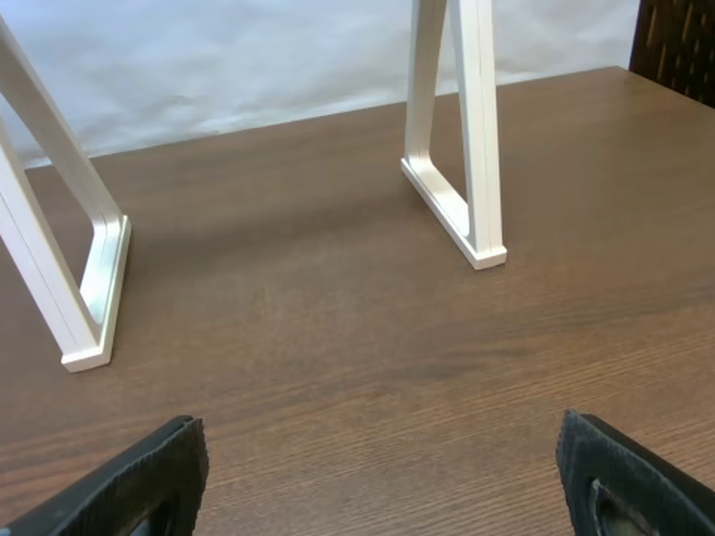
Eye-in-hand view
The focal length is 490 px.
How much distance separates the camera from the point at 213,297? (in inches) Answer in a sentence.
In this image, the depth of the point at 213,297 is roughly 14.6 in.

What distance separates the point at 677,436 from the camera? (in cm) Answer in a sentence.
The range from the camera to the point at 677,436 is 24.6 cm.

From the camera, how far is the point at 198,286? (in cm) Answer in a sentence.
Measured from the camera, the point at 198,286 is 38.1 cm away.

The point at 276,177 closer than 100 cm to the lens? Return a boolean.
true

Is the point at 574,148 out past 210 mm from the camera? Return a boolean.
true

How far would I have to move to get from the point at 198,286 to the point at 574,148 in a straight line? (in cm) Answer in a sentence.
The 3D distance between the point at 198,286 and the point at 574,148 comes to 38.8 cm.

